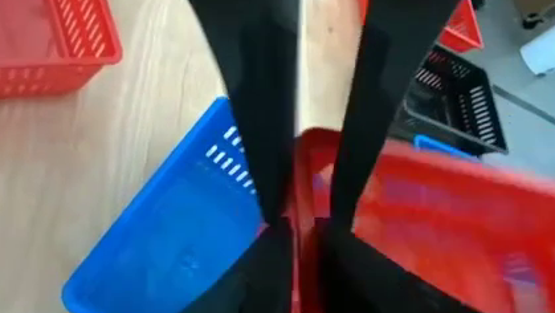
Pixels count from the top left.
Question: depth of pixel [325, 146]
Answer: around 117 millimeters

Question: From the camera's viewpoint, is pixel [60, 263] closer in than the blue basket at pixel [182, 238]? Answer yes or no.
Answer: yes

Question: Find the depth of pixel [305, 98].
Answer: around 394 millimeters

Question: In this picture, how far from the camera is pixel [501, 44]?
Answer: around 2795 millimeters

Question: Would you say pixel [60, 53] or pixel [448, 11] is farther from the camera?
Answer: pixel [60, 53]

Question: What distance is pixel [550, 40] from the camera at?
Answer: around 2765 millimeters

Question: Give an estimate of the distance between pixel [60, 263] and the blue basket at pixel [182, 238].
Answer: around 74 millimeters

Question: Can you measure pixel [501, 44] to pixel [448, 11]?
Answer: around 3132 millimeters

